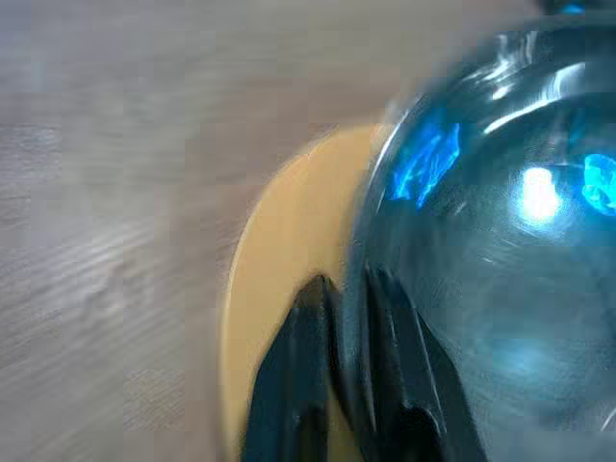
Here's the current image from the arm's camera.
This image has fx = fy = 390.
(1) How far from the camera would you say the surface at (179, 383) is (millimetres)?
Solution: Estimated at 117 mm.
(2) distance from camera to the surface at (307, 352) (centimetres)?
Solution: That's 7.3 cm.
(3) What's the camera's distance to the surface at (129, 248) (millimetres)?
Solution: It's 130 mm away.
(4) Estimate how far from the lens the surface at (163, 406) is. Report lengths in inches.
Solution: About 4.5 in.
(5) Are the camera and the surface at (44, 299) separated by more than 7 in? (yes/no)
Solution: No
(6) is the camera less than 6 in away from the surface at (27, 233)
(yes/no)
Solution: Yes
